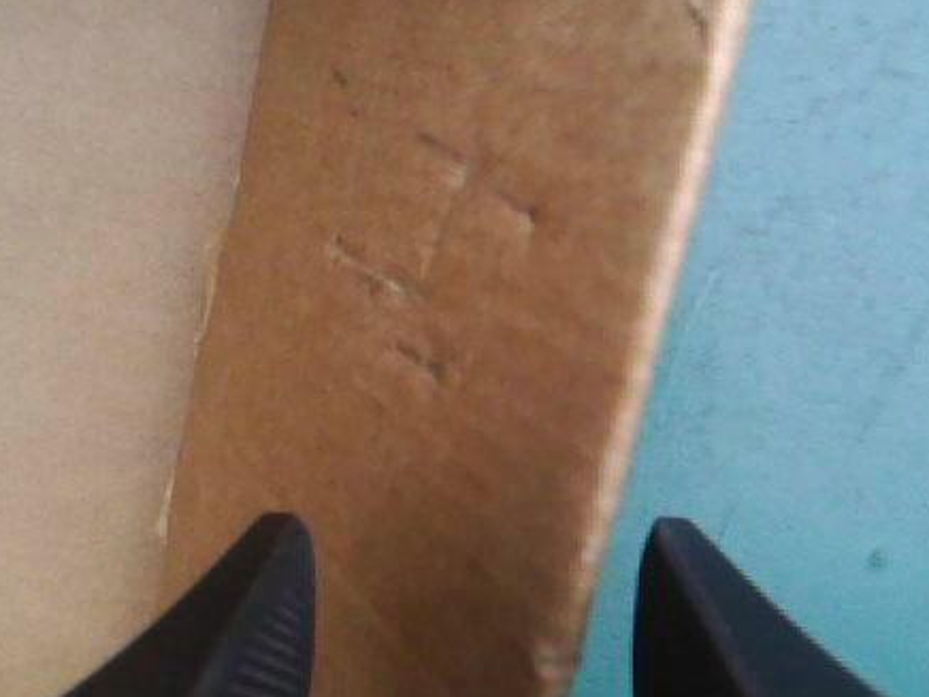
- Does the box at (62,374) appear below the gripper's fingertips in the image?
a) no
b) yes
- a
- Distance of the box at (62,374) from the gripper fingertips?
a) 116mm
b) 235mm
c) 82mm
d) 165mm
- a
